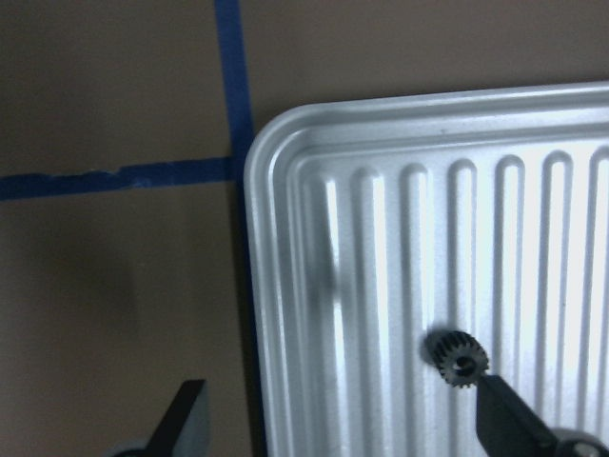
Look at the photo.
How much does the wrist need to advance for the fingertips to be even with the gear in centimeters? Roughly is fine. 3
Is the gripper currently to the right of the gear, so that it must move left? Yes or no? no
